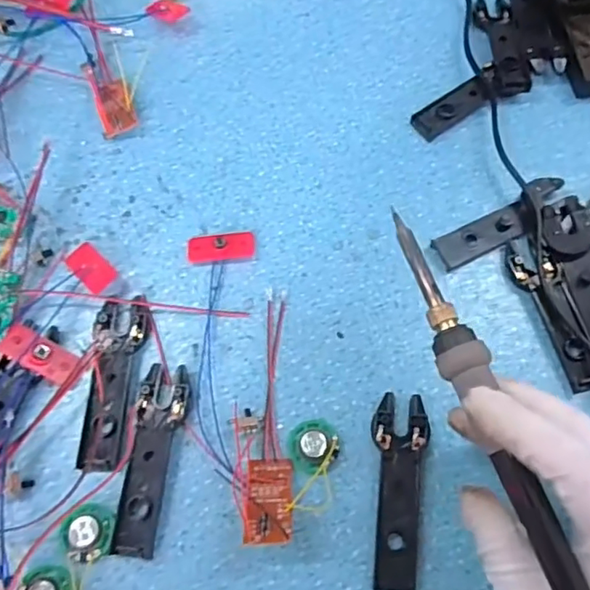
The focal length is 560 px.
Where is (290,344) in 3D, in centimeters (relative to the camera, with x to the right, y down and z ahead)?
(-0.2, 2.7, 31.1)

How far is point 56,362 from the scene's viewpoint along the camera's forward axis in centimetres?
30.4

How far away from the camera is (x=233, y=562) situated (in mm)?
269

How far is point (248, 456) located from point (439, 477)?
98 mm

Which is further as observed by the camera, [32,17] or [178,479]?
[32,17]

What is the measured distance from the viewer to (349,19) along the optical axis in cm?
40.5

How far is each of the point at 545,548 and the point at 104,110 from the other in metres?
0.343

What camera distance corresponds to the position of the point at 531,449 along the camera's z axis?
0.668 ft

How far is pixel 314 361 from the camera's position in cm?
30.7

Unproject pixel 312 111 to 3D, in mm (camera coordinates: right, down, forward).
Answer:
(12, -122, 374)

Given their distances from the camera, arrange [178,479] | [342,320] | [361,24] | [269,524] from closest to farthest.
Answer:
[269,524]
[178,479]
[342,320]
[361,24]

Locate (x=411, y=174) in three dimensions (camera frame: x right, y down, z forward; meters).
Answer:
(0.074, -0.076, 0.352)

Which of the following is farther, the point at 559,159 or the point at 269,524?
the point at 559,159

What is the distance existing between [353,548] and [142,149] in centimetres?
26.9

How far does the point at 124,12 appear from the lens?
1.352 feet

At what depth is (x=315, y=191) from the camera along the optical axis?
13.77 inches

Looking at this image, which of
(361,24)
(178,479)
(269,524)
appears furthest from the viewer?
(361,24)

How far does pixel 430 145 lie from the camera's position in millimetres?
360

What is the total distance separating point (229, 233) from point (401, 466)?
163mm

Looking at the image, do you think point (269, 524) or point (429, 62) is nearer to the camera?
point (269, 524)

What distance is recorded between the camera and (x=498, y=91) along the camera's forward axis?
0.366 m

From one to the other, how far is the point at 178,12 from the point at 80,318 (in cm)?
23.2

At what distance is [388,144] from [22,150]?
23.5cm
